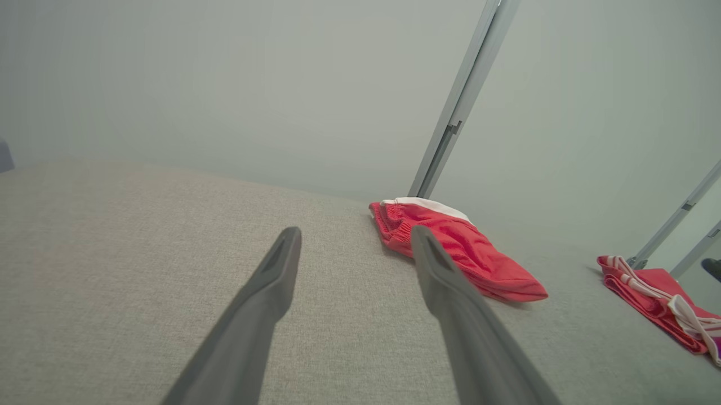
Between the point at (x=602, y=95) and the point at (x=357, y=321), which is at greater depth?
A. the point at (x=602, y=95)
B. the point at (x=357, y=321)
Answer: A
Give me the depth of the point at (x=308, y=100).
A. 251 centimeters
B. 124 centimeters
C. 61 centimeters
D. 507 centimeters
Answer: C
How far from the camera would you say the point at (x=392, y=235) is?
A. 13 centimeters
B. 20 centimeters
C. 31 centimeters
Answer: C
